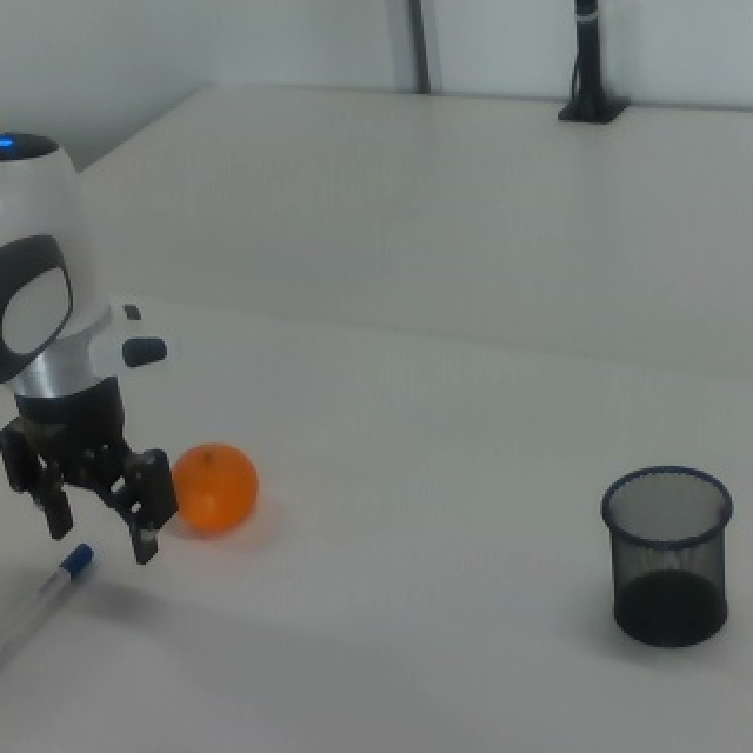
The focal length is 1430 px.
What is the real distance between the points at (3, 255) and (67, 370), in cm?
12.7
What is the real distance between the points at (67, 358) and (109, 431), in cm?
8.1
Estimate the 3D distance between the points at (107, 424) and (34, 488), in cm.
12.1
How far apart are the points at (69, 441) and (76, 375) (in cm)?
5.9
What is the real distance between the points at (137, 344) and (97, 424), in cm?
7.0
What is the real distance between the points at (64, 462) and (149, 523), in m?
0.081
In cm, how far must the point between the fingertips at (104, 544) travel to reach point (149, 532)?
5.6
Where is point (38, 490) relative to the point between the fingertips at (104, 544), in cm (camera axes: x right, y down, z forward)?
-4.8, -4.5, -2.2
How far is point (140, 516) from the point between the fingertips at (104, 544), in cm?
7.0
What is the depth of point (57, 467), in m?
1.085
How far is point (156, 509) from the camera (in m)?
1.078
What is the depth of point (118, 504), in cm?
108.5
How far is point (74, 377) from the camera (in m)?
1.010
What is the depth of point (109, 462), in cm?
106.8
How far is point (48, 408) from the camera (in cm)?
102.6
